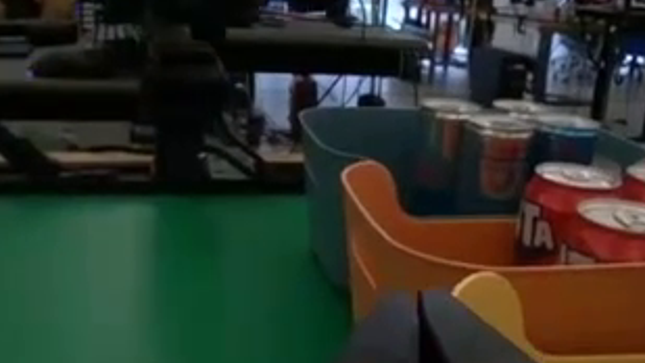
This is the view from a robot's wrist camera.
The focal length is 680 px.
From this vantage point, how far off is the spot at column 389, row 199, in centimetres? The camera is 46.1 centimetres from the spot at column 389, row 199.
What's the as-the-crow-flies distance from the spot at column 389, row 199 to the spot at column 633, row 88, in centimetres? roughly 571.8 centimetres
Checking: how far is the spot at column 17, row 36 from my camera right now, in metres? Maybe 1.488 metres.
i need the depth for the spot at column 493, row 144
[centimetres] Roughly 51.2 centimetres.
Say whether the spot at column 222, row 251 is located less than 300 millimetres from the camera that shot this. no
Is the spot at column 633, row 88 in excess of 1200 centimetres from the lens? no
